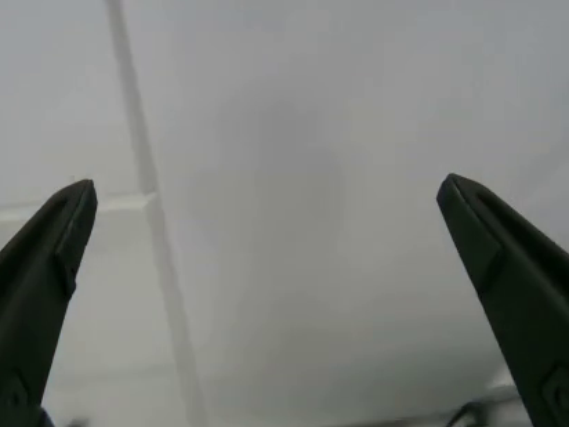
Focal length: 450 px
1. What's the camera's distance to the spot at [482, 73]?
0.302 m
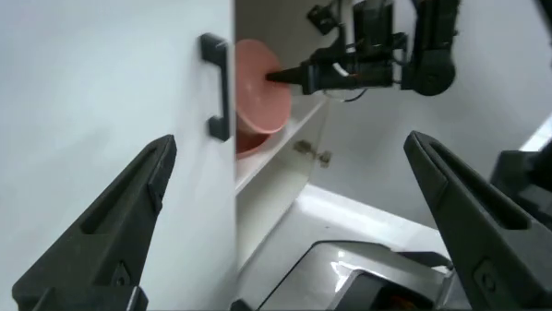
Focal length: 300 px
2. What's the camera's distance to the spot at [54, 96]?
0.158 m
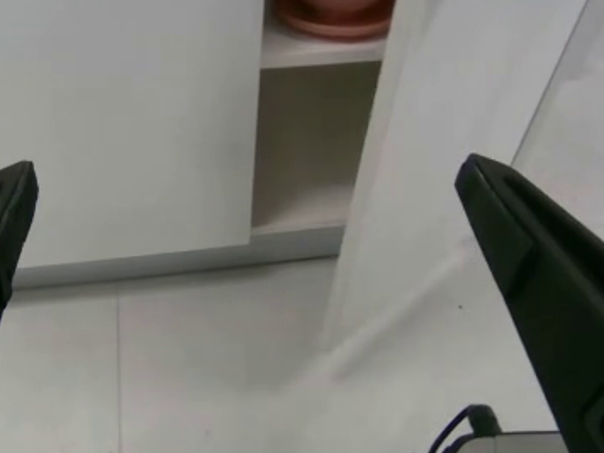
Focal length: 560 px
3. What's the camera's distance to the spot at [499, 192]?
0.122 m
